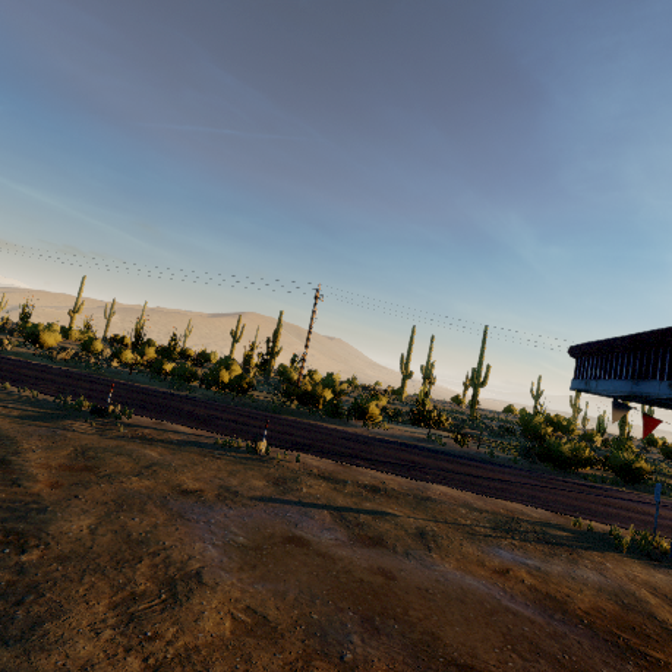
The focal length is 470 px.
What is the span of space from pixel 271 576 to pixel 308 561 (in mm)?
1016

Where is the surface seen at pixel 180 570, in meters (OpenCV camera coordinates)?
(-2.46, 3.68, 7.65)

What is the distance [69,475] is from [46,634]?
6.16 m

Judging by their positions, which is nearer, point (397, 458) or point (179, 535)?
point (179, 535)

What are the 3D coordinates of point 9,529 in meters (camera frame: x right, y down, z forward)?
(-5.38, 3.17, 7.86)

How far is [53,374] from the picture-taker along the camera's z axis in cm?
2555

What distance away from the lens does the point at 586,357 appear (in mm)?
8083

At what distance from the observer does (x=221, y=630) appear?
6.34 m

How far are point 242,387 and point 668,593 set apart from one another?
2387 cm

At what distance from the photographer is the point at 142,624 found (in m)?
6.11

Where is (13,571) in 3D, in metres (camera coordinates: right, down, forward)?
(-4.50, 3.28, 6.71)

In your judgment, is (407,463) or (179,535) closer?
(179,535)

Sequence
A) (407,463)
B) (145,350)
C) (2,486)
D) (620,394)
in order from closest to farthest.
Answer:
(620,394)
(2,486)
(407,463)
(145,350)

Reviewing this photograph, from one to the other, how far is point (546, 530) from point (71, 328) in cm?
6037

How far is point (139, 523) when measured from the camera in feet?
29.8

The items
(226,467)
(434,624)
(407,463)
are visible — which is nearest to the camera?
(434,624)

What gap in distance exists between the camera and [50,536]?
311 inches

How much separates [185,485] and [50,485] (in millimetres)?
2904

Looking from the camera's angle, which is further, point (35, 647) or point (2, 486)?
point (2, 486)

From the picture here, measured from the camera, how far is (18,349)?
116 ft

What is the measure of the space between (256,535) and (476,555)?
496cm

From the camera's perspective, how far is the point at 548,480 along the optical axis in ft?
71.9

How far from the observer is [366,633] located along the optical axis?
699 cm
